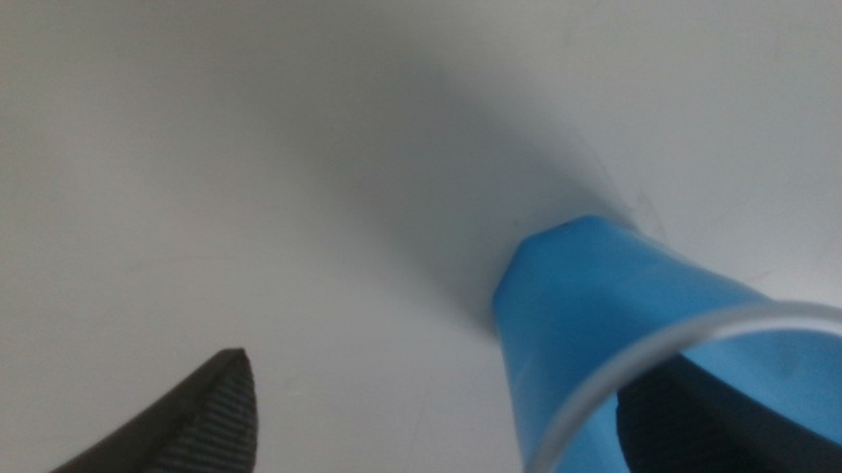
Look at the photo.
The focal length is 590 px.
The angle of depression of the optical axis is 73 degrees.
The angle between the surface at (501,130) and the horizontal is 0 degrees.
